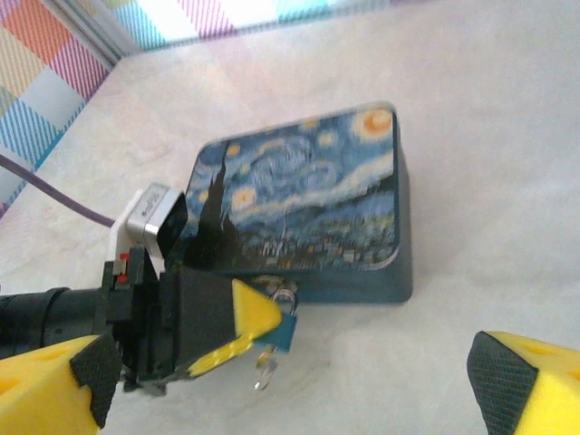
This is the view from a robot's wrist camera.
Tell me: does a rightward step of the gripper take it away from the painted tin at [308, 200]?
Nope
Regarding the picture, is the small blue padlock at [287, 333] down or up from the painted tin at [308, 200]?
down
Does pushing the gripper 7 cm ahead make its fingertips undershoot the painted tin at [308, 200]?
Yep
